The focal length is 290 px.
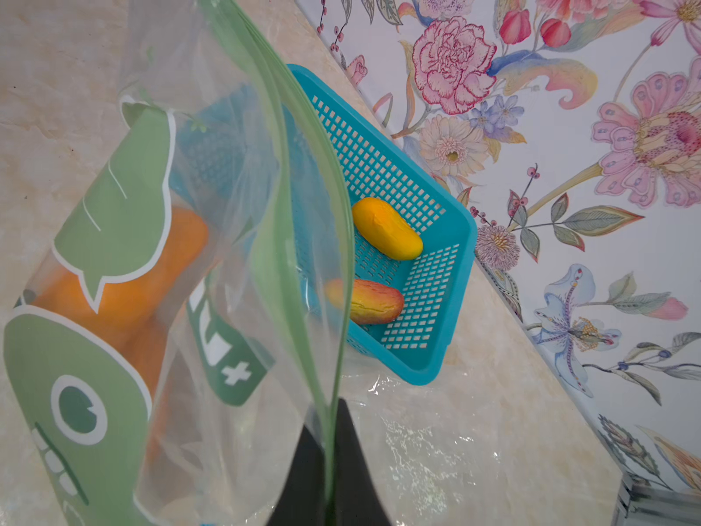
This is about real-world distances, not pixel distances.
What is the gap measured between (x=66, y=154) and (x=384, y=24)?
21.55 inches

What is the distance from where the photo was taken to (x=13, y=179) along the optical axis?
0.287 meters

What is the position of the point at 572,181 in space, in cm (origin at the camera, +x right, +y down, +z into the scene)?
(32.8, -11.4, 45.2)

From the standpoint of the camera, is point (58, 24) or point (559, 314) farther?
point (559, 314)

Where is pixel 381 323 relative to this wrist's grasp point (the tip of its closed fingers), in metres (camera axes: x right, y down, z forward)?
(0.046, 0.030, 0.314)

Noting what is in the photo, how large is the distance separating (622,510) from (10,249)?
91.8cm

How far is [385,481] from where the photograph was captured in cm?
35.0

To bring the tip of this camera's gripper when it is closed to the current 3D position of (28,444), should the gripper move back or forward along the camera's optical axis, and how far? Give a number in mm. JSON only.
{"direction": "forward", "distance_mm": 135}

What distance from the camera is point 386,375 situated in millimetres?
399

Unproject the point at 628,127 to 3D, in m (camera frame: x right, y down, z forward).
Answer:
(0.351, -0.161, 0.389)

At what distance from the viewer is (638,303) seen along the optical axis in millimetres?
461

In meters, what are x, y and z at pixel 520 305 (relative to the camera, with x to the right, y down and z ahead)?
(0.326, 0.075, 0.590)

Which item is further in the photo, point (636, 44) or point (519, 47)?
point (519, 47)

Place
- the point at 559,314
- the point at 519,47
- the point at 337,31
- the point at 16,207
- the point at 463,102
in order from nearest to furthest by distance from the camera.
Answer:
the point at 16,207 → the point at 519,47 → the point at 463,102 → the point at 559,314 → the point at 337,31

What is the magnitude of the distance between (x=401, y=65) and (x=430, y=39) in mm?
68

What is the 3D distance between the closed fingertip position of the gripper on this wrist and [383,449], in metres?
0.313

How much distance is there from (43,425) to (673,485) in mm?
841

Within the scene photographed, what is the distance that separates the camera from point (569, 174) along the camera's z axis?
45.0 centimetres

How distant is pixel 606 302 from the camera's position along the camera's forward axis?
0.489 meters

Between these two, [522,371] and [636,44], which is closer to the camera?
[636,44]

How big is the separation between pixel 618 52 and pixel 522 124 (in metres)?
0.119

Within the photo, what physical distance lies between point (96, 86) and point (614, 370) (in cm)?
88.1

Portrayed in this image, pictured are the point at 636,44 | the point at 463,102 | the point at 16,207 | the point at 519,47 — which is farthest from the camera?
the point at 463,102

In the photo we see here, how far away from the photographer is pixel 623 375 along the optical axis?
0.517 meters

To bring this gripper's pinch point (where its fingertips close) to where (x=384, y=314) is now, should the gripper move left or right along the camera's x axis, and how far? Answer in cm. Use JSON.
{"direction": "right", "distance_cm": 4.6}

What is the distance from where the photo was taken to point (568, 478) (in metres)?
0.481

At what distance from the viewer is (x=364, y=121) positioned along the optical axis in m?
0.416
